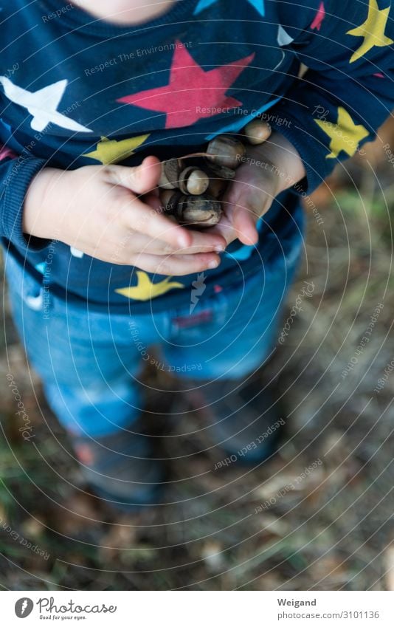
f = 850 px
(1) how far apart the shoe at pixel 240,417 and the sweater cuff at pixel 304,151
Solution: 28.4 cm
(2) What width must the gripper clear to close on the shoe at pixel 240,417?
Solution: 7.5 cm
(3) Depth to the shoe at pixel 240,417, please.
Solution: 81.0 cm
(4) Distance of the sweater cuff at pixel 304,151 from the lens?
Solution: 63.5 cm
